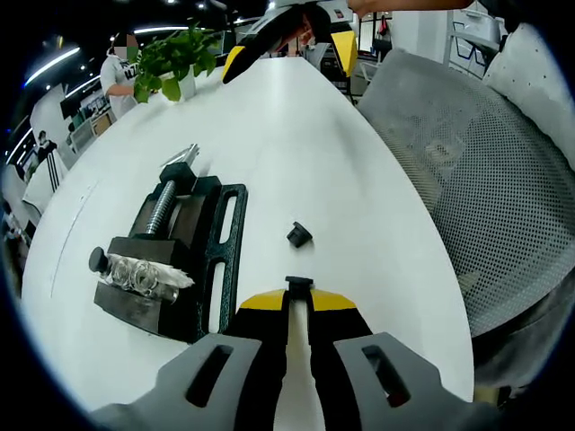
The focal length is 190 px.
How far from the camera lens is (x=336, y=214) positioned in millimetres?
172

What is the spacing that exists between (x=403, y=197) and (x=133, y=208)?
0.337 m

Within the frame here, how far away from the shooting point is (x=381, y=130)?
27.2 cm

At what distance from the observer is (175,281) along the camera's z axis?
0.304ft

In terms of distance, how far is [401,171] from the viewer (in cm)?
21.3

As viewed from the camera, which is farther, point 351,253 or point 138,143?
point 138,143

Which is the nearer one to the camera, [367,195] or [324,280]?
[324,280]

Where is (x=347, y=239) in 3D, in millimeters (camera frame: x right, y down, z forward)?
(44, 25, 154)

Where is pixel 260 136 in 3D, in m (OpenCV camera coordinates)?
(-0.052, -0.113, 0.275)

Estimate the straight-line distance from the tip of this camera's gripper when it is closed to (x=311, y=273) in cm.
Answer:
2.5

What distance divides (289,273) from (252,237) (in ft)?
0.150

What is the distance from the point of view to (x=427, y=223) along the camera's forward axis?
16.0 cm

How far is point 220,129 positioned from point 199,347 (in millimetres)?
337

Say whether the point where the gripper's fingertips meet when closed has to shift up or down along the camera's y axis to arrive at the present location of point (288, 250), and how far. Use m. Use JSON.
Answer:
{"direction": "up", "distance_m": 0.026}

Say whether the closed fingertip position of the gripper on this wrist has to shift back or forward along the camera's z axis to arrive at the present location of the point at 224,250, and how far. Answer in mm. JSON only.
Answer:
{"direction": "forward", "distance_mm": 27}

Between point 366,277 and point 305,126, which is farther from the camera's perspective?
point 305,126

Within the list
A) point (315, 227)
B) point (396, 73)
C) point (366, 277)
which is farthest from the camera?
point (396, 73)

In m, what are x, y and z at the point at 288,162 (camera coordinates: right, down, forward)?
(-0.007, -0.056, 0.225)

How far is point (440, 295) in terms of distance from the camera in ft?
0.366

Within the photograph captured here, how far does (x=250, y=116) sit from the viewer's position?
33.6 centimetres

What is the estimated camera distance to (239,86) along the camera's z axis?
53.7cm

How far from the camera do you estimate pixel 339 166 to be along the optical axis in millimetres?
218

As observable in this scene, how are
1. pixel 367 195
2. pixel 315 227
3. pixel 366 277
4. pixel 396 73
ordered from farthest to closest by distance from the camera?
pixel 396 73
pixel 367 195
pixel 315 227
pixel 366 277

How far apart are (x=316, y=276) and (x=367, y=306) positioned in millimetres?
45

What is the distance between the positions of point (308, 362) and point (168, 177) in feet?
0.644

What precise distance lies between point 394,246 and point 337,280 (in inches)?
2.40

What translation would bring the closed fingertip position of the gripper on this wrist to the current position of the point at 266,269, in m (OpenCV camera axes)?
(-0.025, -0.013, 0.023)
